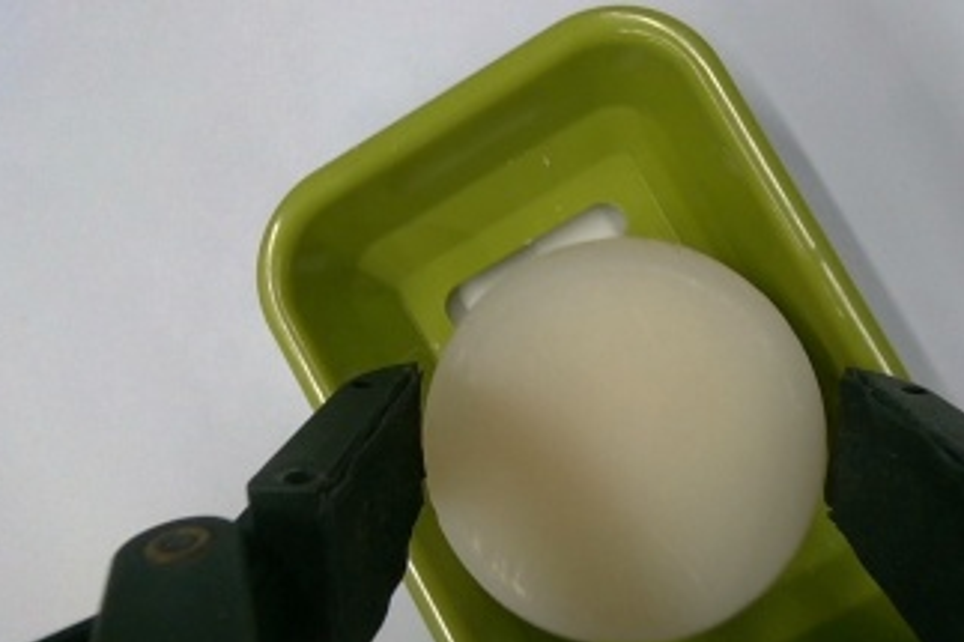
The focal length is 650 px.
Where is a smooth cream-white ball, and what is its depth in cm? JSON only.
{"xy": [628, 443], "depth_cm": 9.8}
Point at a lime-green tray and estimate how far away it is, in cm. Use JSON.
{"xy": [601, 120], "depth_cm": 12.9}
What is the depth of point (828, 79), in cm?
13.8
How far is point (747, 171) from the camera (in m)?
0.108
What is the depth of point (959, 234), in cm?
13.5
